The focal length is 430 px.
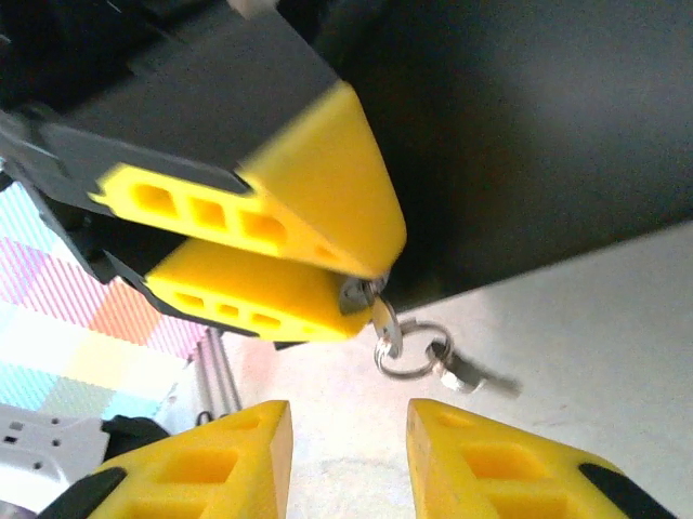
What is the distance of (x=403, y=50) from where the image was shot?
0.10 metres

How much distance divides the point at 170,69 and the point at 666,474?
0.25 m

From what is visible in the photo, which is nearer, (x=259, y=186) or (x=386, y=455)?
(x=259, y=186)

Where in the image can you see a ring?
(410,349)

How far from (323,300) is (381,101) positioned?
5.5 cm

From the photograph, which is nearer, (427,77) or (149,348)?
(427,77)

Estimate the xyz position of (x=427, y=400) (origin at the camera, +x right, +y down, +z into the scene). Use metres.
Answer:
(0.018, 0.029, 0.088)

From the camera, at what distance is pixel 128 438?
372mm

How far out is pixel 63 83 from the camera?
0.09m

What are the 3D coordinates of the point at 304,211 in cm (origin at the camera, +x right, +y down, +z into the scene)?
(-0.7, -1.0, 8.4)

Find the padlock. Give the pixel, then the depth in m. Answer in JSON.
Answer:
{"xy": [353, 294], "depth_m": 0.110}

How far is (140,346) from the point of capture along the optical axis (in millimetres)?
672

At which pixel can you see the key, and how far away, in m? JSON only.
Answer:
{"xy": [387, 324], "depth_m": 0.105}

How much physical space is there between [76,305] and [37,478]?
35.4 cm

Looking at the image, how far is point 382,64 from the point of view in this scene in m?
0.10

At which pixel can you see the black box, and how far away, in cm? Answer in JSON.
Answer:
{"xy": [520, 141], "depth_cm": 8.2}

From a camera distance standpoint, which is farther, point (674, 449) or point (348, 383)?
point (348, 383)

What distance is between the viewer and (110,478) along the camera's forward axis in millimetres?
61

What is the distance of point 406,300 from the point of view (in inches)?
4.83

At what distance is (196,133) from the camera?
0.08 m

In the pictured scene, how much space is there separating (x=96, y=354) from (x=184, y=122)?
0.69 meters
